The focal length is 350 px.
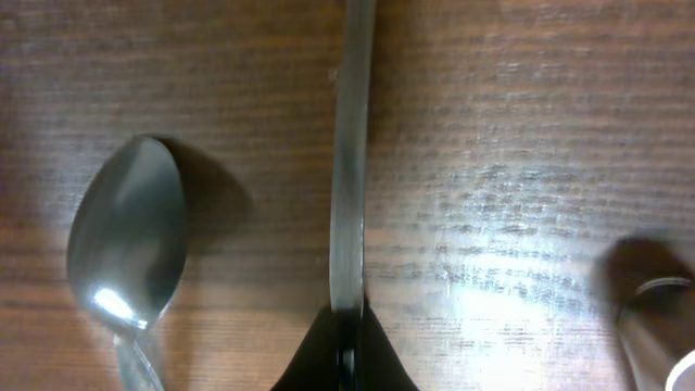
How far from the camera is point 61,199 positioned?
0.09m

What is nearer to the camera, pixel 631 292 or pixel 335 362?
pixel 335 362

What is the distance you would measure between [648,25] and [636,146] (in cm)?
2.3

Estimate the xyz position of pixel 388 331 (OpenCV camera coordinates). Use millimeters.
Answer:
(12, 39, 98)

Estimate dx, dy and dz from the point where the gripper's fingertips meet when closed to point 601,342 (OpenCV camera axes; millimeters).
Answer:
(71, 6, 1)

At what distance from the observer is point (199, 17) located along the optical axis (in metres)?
0.07

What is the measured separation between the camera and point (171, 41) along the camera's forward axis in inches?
2.69

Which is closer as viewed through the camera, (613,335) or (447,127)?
(447,127)

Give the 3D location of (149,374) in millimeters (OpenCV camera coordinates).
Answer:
(-61, 57, 110)

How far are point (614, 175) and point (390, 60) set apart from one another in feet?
0.18

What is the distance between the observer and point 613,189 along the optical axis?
0.08 metres

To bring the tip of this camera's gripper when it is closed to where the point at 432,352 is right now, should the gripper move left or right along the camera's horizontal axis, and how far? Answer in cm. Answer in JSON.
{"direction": "right", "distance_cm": 2.6}

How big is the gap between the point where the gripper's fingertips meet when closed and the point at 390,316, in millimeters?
13

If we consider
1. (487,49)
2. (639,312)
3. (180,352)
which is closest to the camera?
(487,49)

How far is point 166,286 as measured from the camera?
79mm

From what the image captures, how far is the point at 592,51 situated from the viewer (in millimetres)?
65

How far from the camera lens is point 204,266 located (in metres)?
0.09

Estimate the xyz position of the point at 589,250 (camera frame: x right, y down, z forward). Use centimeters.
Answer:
(5.8, 1.3, 8.3)

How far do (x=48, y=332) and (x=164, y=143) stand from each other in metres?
0.08

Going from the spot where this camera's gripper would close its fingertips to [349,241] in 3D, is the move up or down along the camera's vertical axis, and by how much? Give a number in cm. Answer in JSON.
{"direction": "up", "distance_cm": 2.3}

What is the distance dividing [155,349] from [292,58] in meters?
0.10

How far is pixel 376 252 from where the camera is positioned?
0.285 feet

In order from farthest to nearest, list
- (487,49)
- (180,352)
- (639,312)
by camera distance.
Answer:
1. (180,352)
2. (639,312)
3. (487,49)

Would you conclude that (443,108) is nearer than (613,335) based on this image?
Yes

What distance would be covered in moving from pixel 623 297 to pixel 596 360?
2.3cm

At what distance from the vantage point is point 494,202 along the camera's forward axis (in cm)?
7.9

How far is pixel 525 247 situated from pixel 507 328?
27 mm
